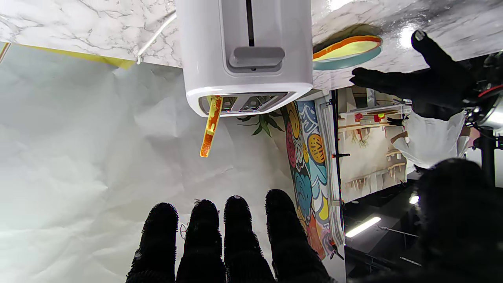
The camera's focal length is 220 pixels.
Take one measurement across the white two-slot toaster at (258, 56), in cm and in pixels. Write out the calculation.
Physical size ~ 12.4 cm
Endpoints: (182, 59), (312, 54)
Size in pixels = sqrt((312 - 182)**2 + (59 - 54)**2) = 130 px
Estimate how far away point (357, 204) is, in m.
4.726
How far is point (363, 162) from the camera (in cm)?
296.7
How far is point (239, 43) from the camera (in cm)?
18.7
